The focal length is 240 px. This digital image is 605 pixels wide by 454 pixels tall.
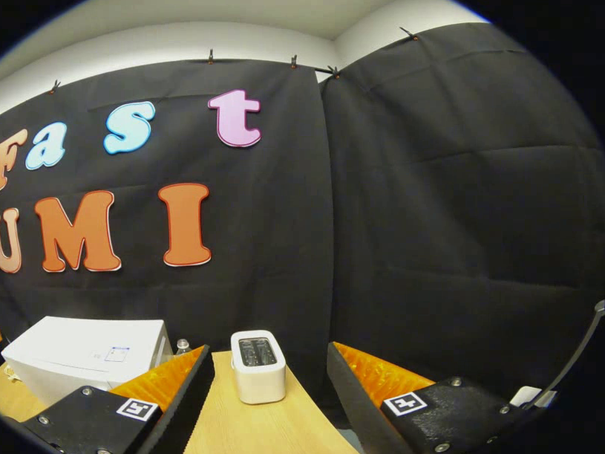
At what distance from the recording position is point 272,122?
87.6 cm

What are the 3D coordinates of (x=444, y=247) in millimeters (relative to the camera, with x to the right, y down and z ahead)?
(441, 60, 633)

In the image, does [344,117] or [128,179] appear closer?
[128,179]

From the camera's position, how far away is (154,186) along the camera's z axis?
679 mm

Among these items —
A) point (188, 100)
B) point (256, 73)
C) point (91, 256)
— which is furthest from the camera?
point (256, 73)

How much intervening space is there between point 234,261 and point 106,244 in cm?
47.8

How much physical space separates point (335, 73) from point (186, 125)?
0.798 meters

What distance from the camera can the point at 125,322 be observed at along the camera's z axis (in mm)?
468

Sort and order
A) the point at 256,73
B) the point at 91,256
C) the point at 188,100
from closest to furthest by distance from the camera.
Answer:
the point at 91,256 < the point at 188,100 < the point at 256,73

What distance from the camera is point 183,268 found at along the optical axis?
0.739 m

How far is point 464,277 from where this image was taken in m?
0.568

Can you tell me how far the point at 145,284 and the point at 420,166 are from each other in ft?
3.440

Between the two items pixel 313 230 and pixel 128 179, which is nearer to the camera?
pixel 128 179

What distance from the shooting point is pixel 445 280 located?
2.025ft

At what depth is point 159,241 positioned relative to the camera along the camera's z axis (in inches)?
27.49

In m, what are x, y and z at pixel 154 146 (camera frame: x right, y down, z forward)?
(-0.500, -0.332, 0.661)

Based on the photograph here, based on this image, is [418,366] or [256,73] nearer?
[418,366]

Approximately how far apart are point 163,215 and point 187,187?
13.9 centimetres

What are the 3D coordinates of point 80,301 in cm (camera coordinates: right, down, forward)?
(-80.3, 30.0, 53.5)

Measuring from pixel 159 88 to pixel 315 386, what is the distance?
174.6 centimetres

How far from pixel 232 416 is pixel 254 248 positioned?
2.126 feet

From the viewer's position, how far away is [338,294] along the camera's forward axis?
39.24 inches

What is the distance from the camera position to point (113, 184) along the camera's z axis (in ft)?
1.966
